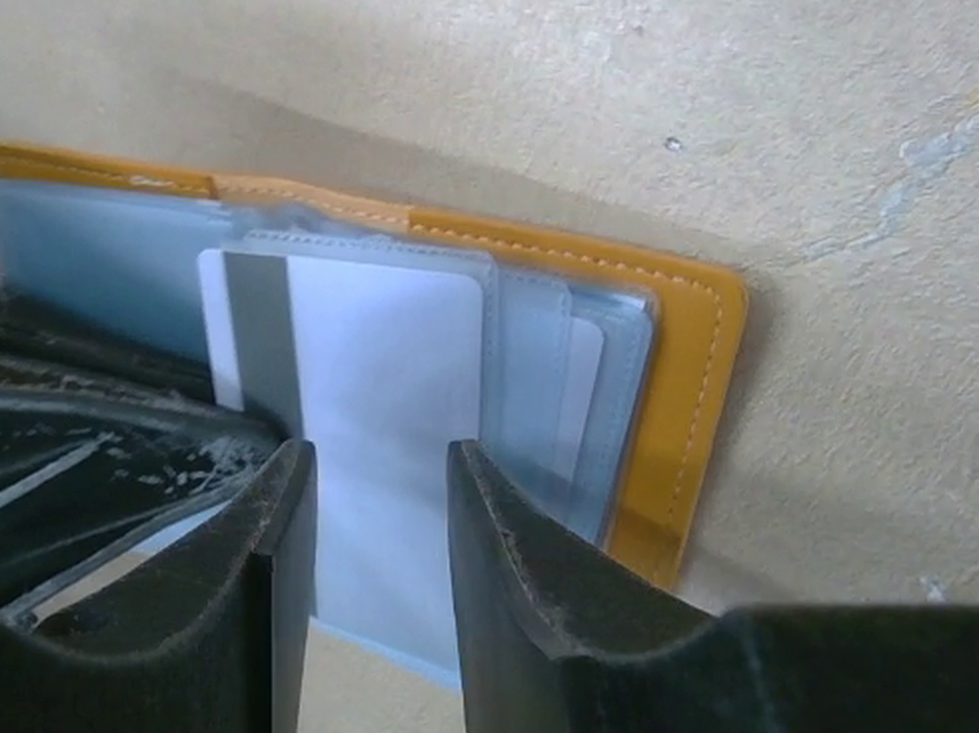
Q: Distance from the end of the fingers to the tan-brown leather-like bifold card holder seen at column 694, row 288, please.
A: 0.058 meters
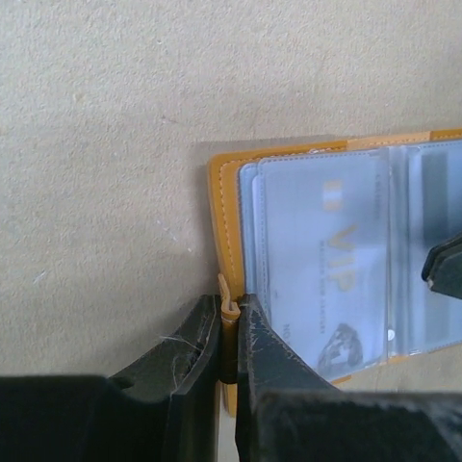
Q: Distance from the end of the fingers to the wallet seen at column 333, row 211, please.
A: 0.052 meters
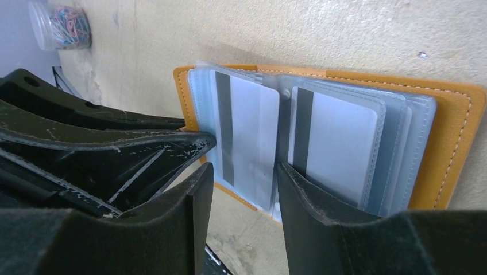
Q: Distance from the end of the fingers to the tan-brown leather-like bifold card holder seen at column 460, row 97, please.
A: 0.104 meters
